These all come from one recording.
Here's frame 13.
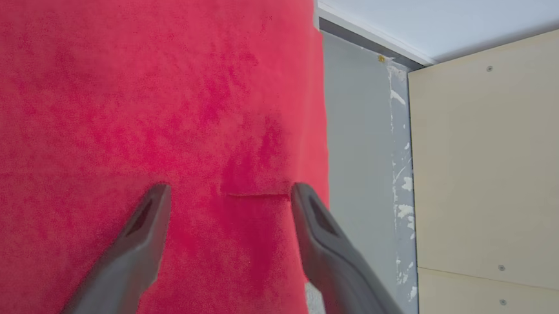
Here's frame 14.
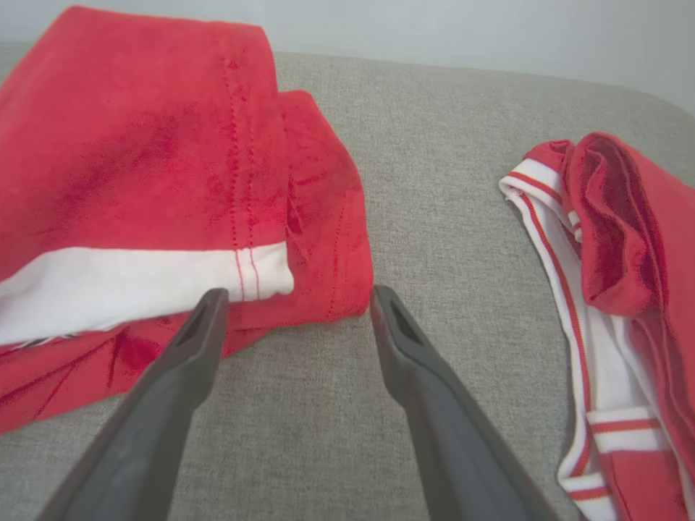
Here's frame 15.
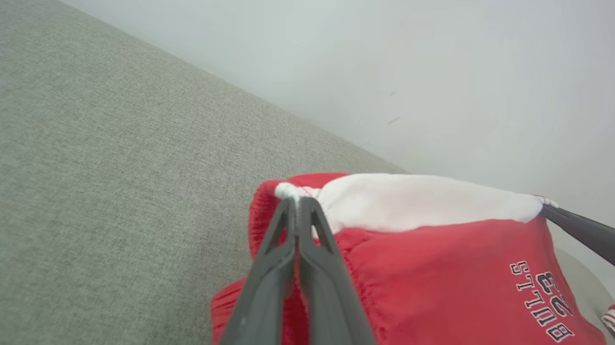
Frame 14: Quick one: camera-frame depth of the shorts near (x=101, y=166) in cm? 10.3 cm.
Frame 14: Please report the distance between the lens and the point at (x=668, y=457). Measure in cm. 13.1 cm.
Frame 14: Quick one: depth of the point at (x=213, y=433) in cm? 12.3 cm.
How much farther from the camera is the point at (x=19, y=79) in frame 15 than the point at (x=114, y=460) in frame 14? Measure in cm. 11.2 cm.
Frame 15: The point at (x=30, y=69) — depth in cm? 17.3 cm.
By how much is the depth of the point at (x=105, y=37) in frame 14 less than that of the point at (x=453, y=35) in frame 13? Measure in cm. 70.4 cm.
